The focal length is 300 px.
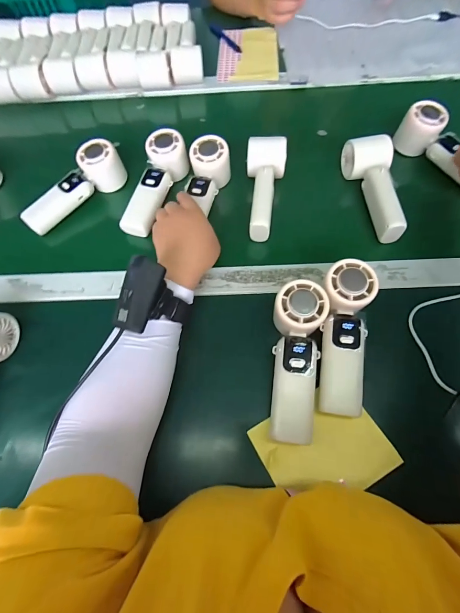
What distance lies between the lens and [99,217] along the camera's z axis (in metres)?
0.494

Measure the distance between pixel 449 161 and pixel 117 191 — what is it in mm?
505

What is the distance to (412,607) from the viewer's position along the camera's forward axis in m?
0.158

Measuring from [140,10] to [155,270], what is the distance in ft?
2.206

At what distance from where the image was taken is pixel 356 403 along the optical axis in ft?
0.994

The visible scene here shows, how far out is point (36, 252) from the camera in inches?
22.28

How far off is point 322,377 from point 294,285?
102 mm

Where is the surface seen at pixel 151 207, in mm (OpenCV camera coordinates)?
(-111, -141, 426)

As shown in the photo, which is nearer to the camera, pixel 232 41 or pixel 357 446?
pixel 357 446

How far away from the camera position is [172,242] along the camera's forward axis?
35.3cm

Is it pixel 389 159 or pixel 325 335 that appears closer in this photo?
pixel 325 335

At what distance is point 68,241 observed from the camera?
0.481 meters

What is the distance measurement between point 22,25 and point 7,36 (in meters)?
0.039

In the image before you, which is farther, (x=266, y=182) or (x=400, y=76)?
(x=400, y=76)

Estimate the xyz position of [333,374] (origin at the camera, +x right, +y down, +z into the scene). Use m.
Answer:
(0.108, 0.071, 0.312)

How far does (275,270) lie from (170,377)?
0.624 feet

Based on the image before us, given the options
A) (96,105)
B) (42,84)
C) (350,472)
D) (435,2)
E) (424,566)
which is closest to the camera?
(424,566)

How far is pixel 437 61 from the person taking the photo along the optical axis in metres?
0.573

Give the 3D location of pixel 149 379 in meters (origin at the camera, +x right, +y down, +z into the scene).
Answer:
(-0.082, 0.074, 0.306)

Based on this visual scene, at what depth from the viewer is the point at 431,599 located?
6.23 inches

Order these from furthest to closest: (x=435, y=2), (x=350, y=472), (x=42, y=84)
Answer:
(x=435, y=2) > (x=42, y=84) > (x=350, y=472)

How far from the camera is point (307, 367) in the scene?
1.016 ft
